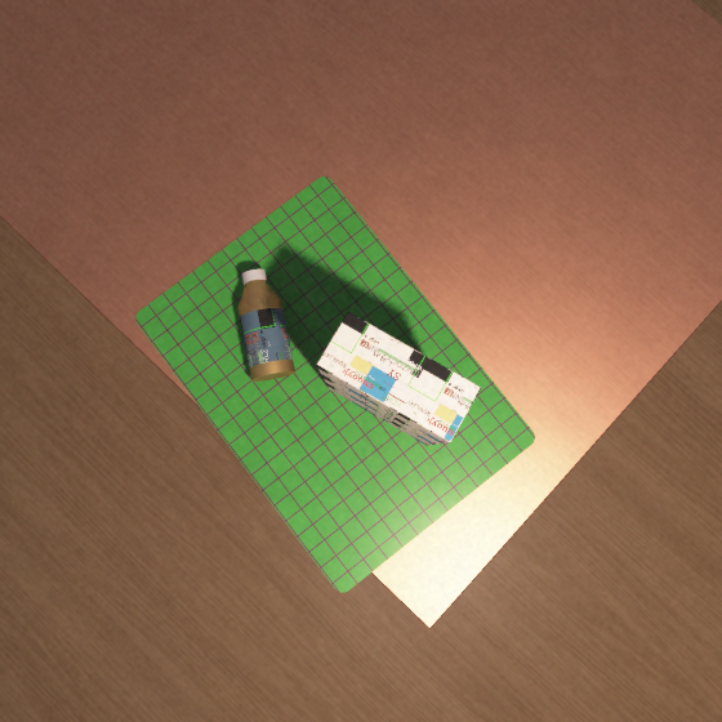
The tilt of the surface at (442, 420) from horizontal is 0°.
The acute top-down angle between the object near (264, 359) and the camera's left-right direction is 78°.
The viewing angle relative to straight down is 7°.
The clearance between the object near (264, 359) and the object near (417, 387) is 45 millimetres.
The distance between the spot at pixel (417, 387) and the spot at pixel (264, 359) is 267 millimetres.
